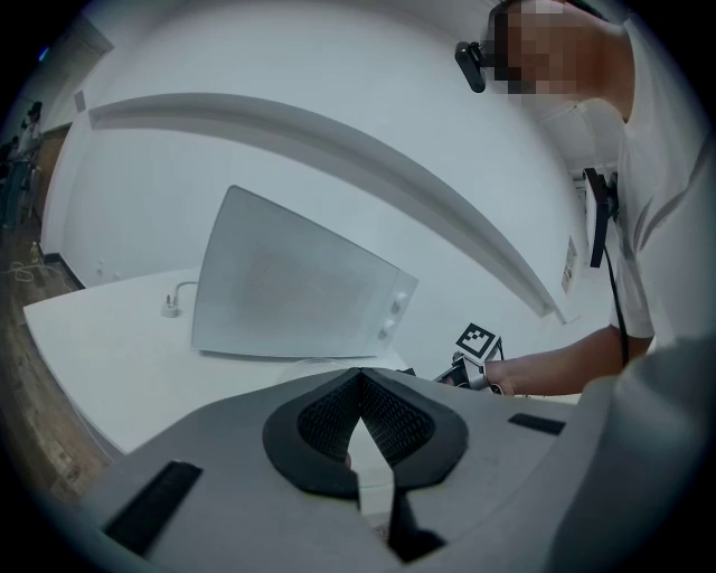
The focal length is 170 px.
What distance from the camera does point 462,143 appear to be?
2.027ft

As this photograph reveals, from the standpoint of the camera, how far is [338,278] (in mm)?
304

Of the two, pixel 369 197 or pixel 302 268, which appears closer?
pixel 302 268

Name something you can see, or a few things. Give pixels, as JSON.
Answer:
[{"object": "plug", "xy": [170, 307]}]

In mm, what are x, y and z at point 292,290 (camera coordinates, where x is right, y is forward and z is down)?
(-107, 260, 7)

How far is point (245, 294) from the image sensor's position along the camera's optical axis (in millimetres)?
217

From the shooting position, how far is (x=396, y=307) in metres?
0.425

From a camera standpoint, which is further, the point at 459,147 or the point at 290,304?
the point at 459,147

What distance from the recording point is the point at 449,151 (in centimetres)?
61.3

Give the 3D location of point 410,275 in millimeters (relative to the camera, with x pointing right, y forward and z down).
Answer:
(129, 420, -26)

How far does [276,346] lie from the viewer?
27.3cm

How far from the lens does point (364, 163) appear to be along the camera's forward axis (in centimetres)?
70.6

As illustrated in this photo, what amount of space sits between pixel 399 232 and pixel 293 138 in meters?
0.695

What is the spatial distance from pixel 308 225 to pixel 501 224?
1.036 metres

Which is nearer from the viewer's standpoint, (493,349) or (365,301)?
(493,349)

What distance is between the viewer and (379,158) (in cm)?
66.2

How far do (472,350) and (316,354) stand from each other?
29.8cm

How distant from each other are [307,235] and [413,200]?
74.3cm
